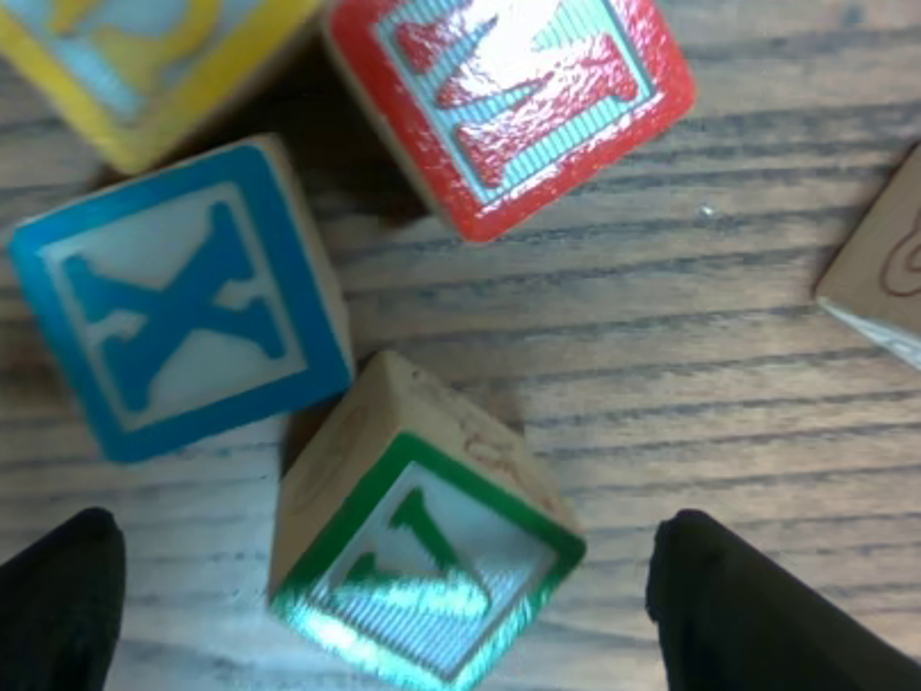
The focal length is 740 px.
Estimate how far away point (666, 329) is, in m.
0.118
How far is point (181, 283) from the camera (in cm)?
8.0
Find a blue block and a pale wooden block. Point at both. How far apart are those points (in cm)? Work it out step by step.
Blue block: pixel (174, 267), depth ≈ 7.9 cm
Pale wooden block: pixel (427, 546), depth ≈ 8.9 cm
Difference in the image plane ≈ 4.3 cm
Depth difference = 8.9 - 7.9 = 1.0 cm
Distance = √(difference in the image plane² + depth difference²) = √(4.3² + 1.0²) = 4.4 cm
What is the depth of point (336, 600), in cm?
9.0
